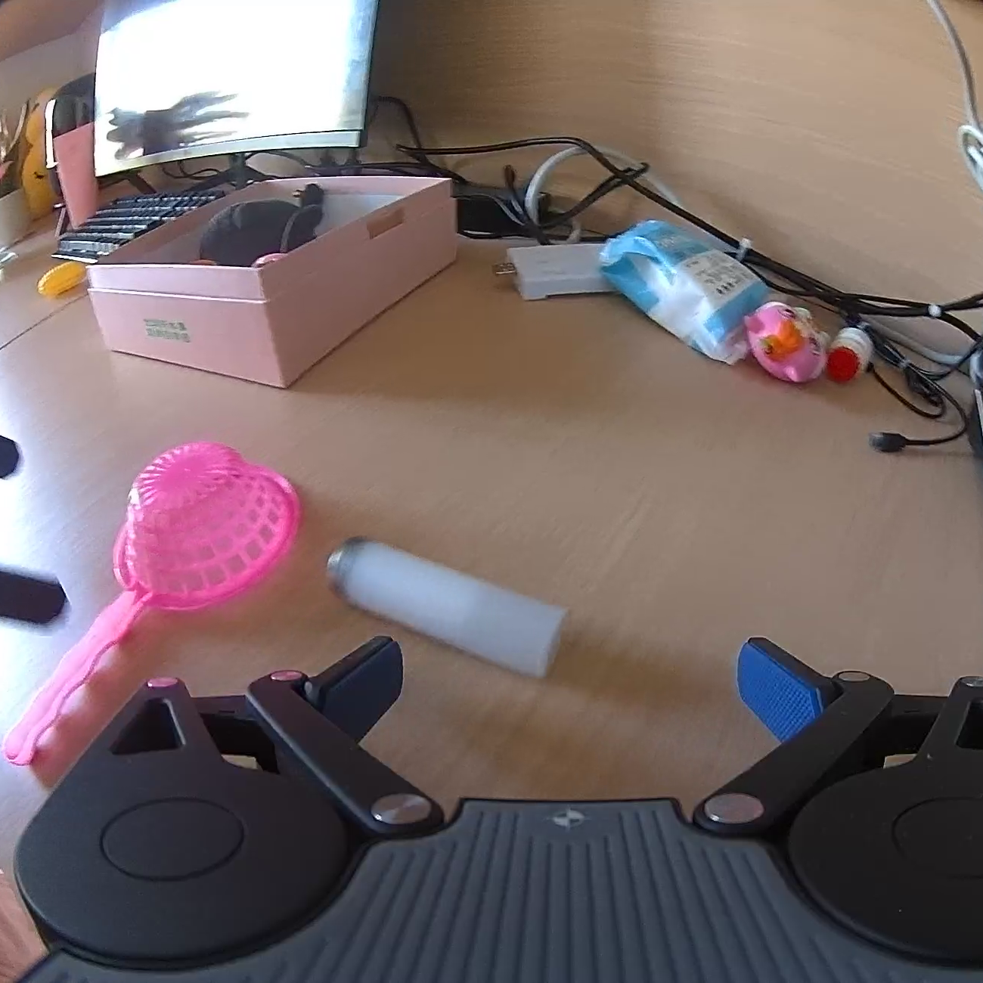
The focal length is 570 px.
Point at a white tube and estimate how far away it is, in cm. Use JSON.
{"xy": [448, 606], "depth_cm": 16.4}
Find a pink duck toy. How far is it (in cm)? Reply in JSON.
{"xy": [784, 345], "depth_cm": 28.4}
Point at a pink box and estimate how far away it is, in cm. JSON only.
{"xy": [281, 303], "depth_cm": 23.9}
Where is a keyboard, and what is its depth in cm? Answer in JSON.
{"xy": [137, 216], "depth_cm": 44.2}
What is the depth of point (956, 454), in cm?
27.9
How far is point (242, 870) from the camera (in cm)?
4.0
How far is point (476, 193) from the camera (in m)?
0.43
